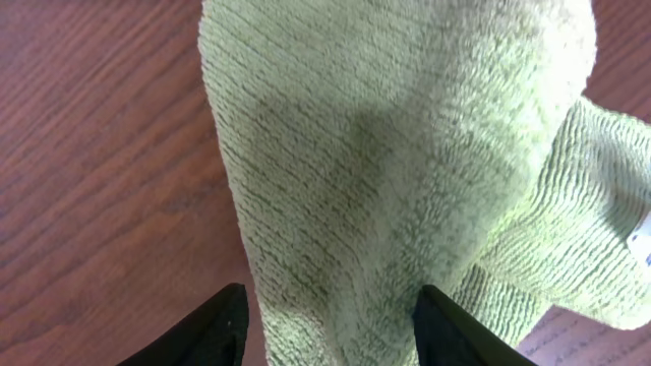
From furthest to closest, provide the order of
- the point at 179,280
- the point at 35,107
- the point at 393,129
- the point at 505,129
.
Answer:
the point at 35,107 → the point at 179,280 → the point at 393,129 → the point at 505,129

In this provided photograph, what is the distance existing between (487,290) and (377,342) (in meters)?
0.042

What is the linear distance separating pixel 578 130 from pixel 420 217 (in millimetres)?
61

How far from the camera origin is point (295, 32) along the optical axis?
14.0cm

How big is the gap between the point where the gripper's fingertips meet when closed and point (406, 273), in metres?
0.027

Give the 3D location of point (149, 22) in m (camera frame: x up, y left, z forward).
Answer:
(0.081, 0.090, 0.164)

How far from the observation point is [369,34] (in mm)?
134

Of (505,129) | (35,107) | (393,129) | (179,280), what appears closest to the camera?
(505,129)

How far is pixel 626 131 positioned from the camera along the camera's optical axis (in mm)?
113

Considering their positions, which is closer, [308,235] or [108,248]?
[308,235]

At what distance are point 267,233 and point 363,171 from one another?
4.6 centimetres

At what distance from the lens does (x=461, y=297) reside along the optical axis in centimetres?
11.5

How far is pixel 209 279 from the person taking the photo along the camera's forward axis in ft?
0.497

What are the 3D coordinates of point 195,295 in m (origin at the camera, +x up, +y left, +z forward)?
(-0.052, 0.061, 0.152)

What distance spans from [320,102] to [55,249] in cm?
15.7

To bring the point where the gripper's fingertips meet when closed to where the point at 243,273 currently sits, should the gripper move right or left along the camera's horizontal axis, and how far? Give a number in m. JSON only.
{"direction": "left", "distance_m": 0.037}

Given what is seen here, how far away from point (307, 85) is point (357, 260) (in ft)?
0.238

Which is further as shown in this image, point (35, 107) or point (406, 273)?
point (35, 107)

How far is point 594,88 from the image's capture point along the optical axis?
122mm

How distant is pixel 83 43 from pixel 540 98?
211mm

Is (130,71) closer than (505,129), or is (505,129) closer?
(505,129)

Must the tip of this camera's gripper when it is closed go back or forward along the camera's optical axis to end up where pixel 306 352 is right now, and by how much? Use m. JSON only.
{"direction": "forward", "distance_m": 0.032}

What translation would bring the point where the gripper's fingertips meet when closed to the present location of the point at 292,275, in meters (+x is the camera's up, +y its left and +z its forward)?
(-0.002, 0.013, 0.034)

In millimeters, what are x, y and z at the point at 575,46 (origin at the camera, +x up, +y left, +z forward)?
(43, -77, 102)

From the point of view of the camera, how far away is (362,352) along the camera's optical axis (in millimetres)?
107

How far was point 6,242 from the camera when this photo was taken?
0.174m

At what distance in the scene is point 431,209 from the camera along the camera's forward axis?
0.334ft
